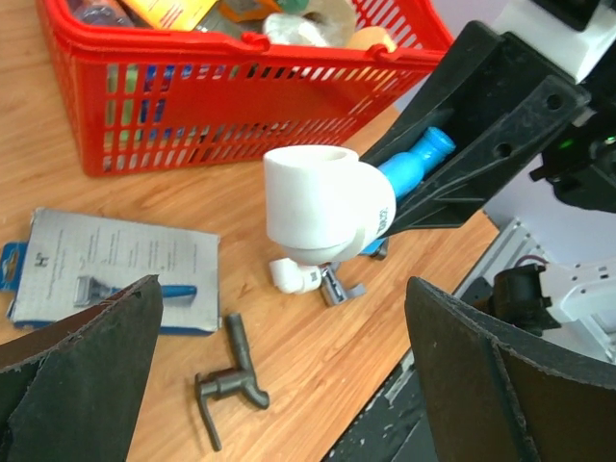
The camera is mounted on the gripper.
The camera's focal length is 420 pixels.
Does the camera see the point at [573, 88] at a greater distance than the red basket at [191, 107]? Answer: No.
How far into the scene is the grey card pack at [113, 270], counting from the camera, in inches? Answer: 16.1
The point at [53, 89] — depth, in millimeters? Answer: 499
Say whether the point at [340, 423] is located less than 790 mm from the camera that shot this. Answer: Yes.
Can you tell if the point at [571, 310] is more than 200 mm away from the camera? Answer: Yes.
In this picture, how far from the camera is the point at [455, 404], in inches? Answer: 4.2
